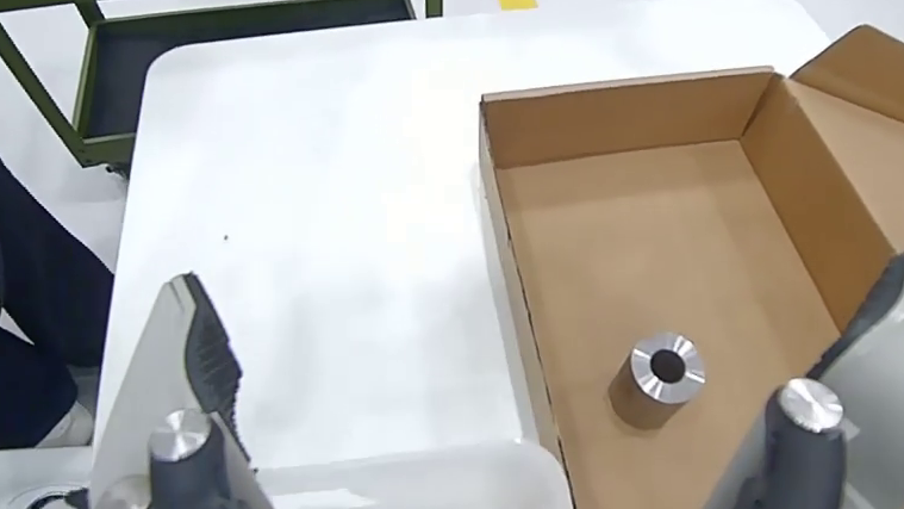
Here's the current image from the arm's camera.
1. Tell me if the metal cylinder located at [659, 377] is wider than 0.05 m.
Nope.
